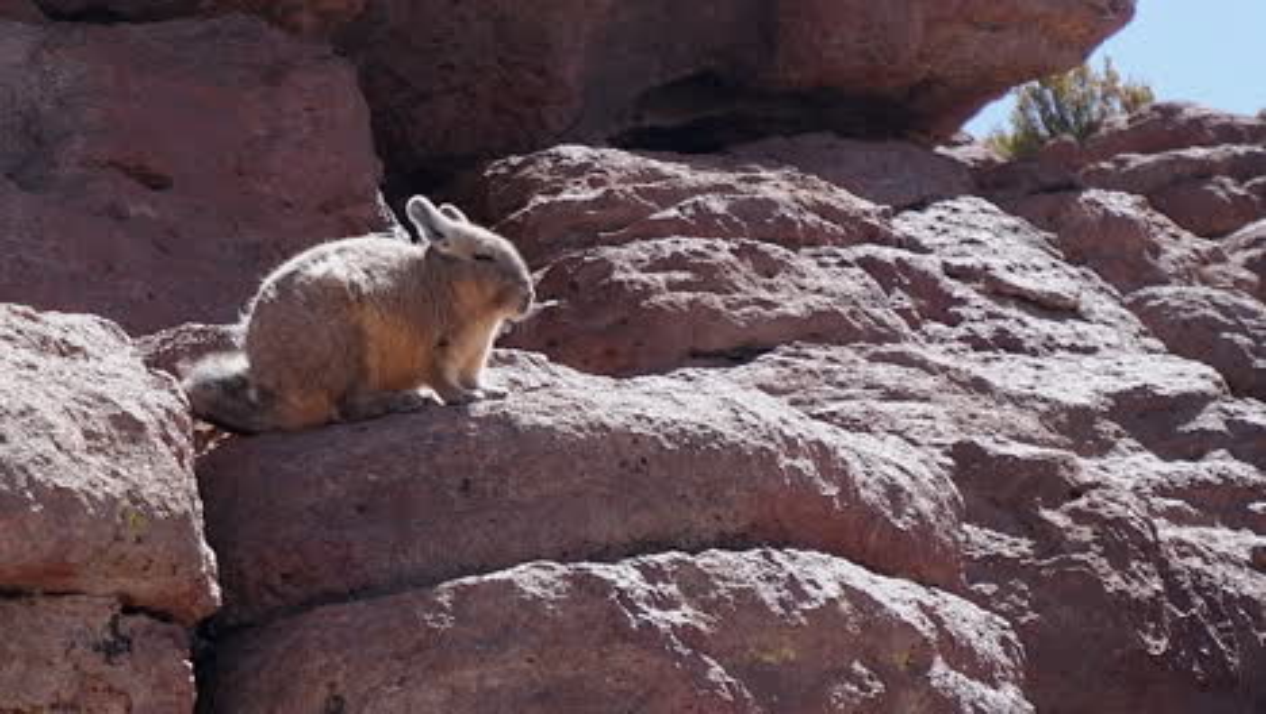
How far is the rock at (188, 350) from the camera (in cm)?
828.9
